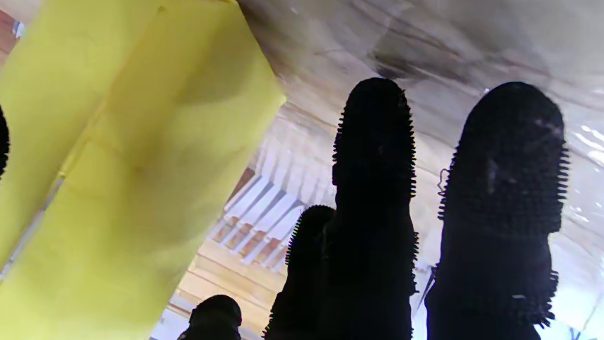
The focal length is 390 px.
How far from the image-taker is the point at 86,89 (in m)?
0.091

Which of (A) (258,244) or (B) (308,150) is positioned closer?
(B) (308,150)

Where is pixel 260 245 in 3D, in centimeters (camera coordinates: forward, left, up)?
(56.2, 6.1, -11.0)

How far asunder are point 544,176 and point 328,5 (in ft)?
0.172

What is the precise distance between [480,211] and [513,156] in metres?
0.011

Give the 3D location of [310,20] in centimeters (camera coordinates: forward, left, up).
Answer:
(9.1, -0.2, 3.5)

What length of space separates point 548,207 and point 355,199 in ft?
0.113

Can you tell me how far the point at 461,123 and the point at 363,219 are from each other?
39mm

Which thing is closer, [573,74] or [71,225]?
[573,74]

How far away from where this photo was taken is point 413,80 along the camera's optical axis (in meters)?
0.092

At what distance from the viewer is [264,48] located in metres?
0.119

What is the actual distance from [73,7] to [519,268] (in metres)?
0.118

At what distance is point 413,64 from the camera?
8.6 cm

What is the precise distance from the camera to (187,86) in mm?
94

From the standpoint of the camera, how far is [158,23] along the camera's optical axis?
0.300 ft

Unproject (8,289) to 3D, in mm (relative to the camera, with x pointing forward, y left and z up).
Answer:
(84, 67, -27)

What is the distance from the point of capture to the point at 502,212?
71 mm

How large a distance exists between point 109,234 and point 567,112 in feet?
0.334

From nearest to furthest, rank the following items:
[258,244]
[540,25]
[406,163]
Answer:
[540,25] < [406,163] < [258,244]

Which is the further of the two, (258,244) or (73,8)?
(258,244)

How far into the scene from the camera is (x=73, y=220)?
8.8 cm

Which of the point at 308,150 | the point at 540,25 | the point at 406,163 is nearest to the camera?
the point at 540,25

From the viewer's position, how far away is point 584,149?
0.272ft
